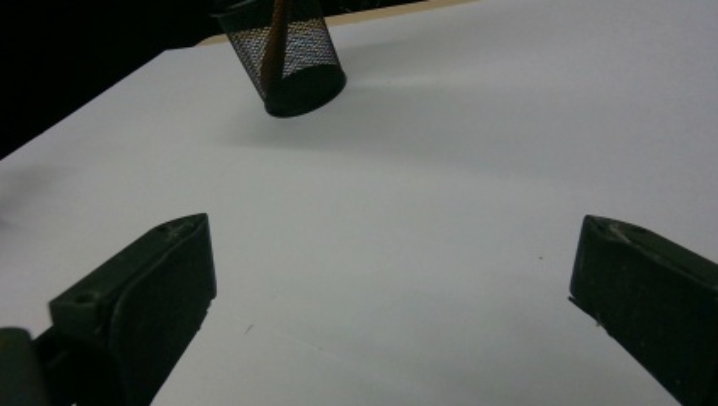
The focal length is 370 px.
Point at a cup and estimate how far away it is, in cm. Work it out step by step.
Position in the image: (288, 54)
Edges: (242, 63), (329, 33)
Apparent size = sqrt((329 - 242)^2 + (63 - 33)^2) = 92 px
Physical size ≈ 7.6 cm
Distance = focal length * physical size / apparent size = 370 * 7.6 / 92 = 30.6 cm
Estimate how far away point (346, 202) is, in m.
0.227
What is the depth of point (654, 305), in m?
0.062
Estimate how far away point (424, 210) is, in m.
0.203
